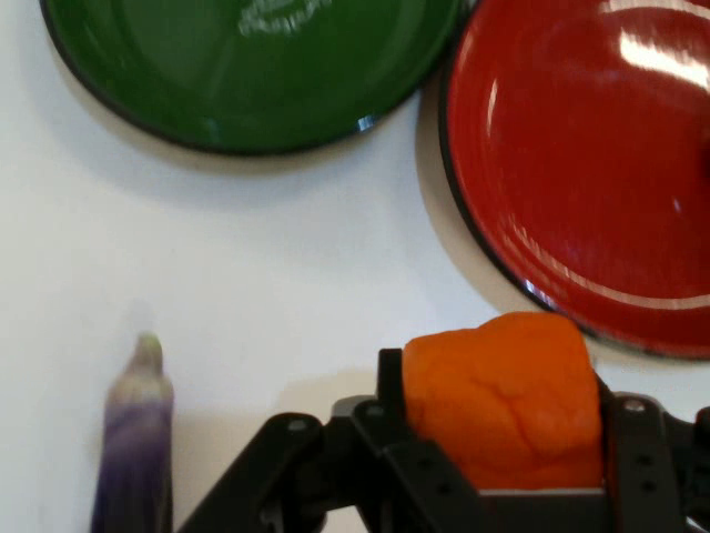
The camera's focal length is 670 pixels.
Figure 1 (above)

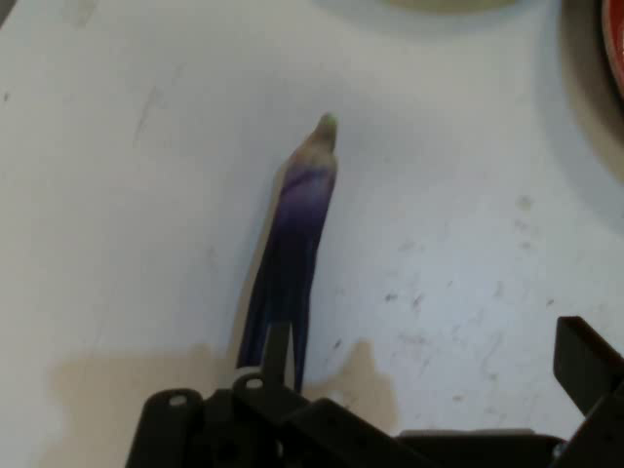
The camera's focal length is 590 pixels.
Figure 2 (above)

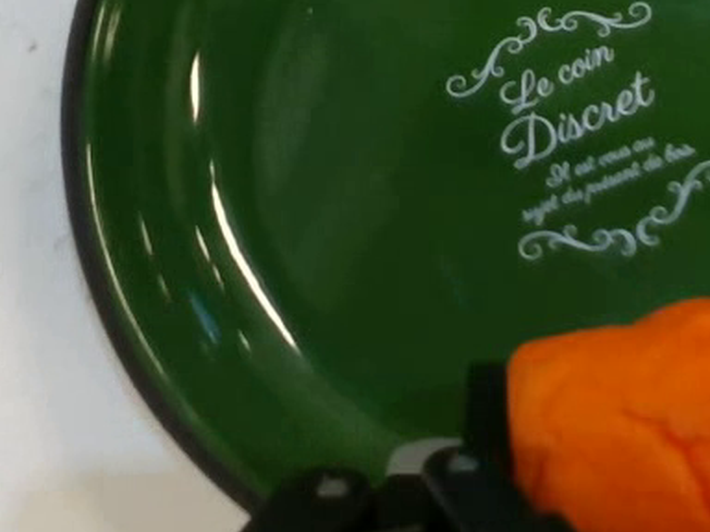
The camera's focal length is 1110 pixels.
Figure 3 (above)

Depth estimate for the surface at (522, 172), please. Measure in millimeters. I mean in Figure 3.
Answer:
That's 262 mm.
